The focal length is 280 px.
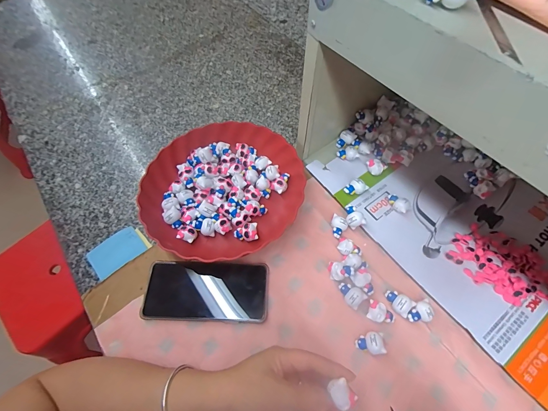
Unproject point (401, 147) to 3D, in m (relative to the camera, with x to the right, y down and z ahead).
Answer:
(0.213, -0.097, 0.469)

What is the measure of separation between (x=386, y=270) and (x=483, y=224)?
169 millimetres

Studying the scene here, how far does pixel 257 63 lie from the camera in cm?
61.6

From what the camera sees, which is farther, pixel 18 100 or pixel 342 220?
pixel 18 100

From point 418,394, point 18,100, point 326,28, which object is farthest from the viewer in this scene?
point 18,100

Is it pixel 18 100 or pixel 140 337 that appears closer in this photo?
pixel 140 337

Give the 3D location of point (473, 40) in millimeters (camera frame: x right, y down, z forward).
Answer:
(136, -112, 191)

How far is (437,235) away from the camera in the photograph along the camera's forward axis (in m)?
0.41

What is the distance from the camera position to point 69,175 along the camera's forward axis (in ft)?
1.59

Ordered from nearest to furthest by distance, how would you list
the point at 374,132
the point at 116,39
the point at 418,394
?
the point at 418,394
the point at 374,132
the point at 116,39

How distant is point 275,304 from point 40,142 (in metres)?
0.52

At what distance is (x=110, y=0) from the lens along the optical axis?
2.438ft

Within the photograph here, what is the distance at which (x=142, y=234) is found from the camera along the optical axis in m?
0.43

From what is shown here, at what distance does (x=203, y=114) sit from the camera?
1.818 ft

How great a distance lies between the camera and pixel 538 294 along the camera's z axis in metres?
0.36

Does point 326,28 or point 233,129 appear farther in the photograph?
point 233,129

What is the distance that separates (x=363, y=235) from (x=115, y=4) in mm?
844

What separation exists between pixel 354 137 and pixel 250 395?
395 mm

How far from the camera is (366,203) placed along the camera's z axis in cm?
43.4

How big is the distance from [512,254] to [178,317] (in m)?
0.46

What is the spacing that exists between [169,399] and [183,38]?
703mm

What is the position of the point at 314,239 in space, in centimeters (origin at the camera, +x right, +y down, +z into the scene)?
(6.2, 5.2, 43.0)

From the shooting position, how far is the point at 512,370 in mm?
330
